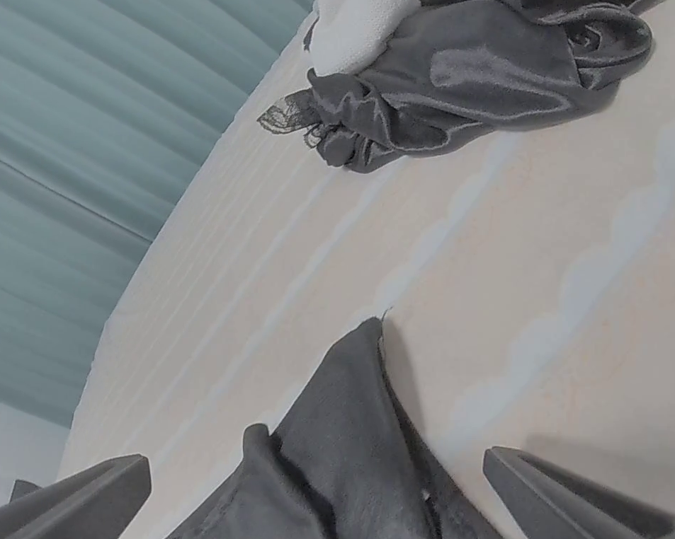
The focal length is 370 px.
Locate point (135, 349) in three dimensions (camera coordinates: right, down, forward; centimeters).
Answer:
(-37.0, 14.7, 60.9)

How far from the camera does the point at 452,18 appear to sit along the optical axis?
17.0 cm

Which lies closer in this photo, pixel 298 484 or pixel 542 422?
pixel 542 422

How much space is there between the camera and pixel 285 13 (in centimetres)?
128.4

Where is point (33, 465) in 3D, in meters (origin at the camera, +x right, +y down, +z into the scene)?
(-1.859, 1.221, 1.651)

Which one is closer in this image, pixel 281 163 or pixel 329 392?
pixel 329 392

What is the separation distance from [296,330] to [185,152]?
1447 millimetres

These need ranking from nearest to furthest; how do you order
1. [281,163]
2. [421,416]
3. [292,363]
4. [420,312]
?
[421,416]
[420,312]
[292,363]
[281,163]

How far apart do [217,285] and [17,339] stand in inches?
79.28

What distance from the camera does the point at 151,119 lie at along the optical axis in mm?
1324

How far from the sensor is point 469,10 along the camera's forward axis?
0.527 ft

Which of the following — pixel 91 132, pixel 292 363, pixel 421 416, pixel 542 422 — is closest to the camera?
pixel 542 422

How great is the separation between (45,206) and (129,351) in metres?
1.194

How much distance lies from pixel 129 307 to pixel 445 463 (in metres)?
1.040

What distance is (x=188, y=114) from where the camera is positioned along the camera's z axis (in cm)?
136.0

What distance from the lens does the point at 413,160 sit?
22.2 cm

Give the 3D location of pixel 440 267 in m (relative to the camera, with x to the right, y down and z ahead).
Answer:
(0.047, -0.001, 0.166)

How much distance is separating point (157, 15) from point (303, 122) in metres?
1.368

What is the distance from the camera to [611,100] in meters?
0.127

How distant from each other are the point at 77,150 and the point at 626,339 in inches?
68.26

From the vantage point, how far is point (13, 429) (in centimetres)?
168.0

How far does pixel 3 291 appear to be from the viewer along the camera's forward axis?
55.64 inches

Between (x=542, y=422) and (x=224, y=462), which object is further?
(x=224, y=462)
